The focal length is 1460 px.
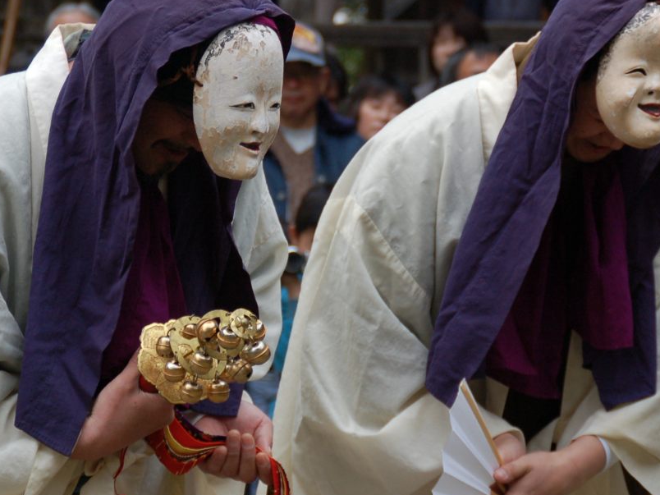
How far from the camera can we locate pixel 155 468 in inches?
104

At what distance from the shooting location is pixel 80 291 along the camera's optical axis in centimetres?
231

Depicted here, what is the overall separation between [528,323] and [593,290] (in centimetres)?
14

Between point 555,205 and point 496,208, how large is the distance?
18 centimetres

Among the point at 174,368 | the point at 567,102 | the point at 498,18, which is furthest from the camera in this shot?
the point at 498,18

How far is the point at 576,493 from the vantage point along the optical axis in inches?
112

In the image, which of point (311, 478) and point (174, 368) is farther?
point (311, 478)

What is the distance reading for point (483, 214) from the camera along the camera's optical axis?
264cm

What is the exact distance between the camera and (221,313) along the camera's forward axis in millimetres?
2206

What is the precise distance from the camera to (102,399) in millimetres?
2304

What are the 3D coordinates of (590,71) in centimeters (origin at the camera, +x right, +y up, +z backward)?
(47, 32, -261)

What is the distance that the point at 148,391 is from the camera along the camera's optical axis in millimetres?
2275

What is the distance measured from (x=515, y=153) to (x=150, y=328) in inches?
31.4

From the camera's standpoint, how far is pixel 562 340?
2817 mm

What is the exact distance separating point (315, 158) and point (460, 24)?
1161mm

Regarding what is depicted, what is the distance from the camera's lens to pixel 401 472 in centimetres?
271

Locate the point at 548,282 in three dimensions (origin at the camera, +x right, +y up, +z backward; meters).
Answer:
(0.42, -0.07, -2.79)

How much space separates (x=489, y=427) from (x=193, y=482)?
1.84ft

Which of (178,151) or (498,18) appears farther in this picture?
(498,18)

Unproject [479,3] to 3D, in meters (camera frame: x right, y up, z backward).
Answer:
(0.78, 1.26, -7.55)

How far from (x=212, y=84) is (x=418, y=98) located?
4333 mm

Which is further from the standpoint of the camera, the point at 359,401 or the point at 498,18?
the point at 498,18

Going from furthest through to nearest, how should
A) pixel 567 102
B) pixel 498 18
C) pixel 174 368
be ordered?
pixel 498 18, pixel 567 102, pixel 174 368
